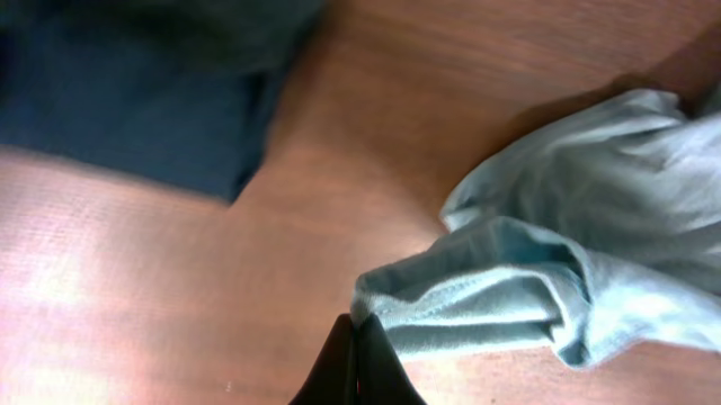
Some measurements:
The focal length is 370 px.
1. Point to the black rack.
not in frame
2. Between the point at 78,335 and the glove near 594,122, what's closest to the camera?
can't see any glove
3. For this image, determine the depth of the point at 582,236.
0.216 meters
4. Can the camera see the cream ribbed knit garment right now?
no
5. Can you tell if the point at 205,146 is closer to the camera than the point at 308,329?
yes
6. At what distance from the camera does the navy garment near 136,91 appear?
0.126 meters
